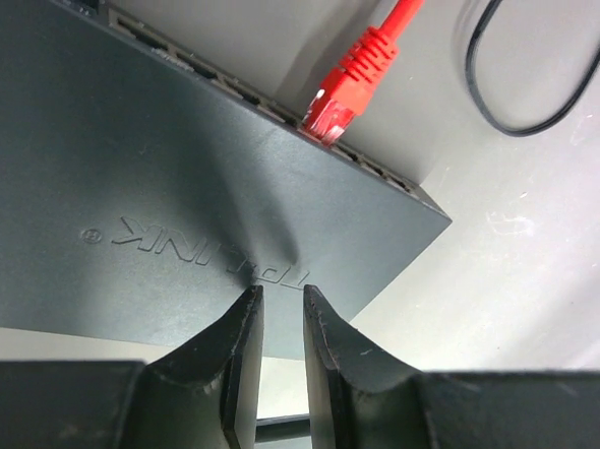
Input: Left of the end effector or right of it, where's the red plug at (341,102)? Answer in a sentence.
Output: To bring the tool in line with the red plug at (341,102), nudge it right.
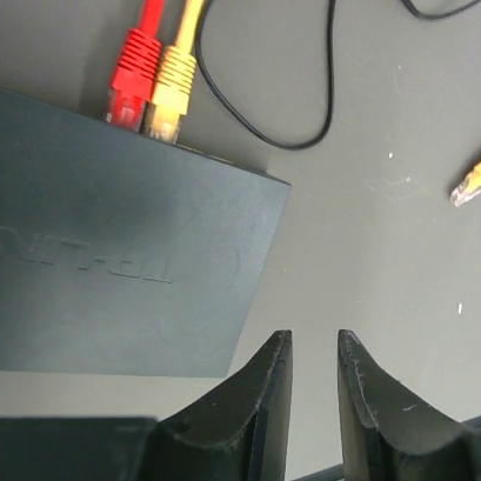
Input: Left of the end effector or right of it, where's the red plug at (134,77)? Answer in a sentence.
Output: To bring the tool in line with the red plug at (134,77), nudge it left.
